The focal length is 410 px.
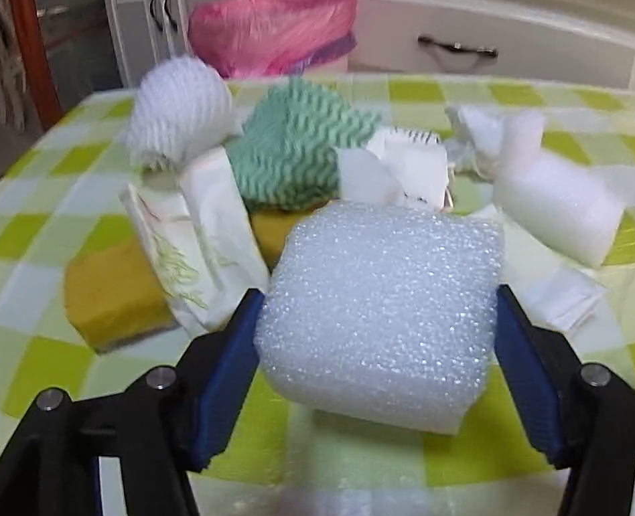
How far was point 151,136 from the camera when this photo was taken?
27.9cm

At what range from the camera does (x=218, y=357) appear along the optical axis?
9.1 centimetres

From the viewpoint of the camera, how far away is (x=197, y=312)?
0.173 metres

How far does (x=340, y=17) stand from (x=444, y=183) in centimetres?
36.9

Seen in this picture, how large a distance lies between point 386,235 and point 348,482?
10.3cm

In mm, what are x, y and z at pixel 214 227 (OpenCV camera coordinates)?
(-49, -13, 191)

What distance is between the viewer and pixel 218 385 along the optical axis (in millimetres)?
84

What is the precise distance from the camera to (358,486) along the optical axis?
149mm

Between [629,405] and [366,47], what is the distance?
69.1 centimetres

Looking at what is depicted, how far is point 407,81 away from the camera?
16.59 inches

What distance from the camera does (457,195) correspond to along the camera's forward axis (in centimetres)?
27.0

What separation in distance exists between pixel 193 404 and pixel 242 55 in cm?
48.2

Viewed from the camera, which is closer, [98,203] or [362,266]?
[362,266]

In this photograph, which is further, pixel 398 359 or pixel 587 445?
pixel 398 359

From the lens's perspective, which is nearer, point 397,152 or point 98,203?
point 397,152

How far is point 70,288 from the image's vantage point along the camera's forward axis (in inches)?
7.79

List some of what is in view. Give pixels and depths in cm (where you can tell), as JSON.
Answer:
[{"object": "white foam net", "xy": [177, 117]}, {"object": "white foam roll", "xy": [554, 194], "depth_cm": 21.3}, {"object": "white bubble-wrap block", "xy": [381, 308], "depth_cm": 11.2}, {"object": "green zigzag cloth", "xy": [299, 146], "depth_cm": 20.0}, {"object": "pink liner", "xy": [272, 32], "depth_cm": 44.2}]

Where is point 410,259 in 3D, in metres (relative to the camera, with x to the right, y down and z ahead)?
(0.027, 0.001, 0.120)
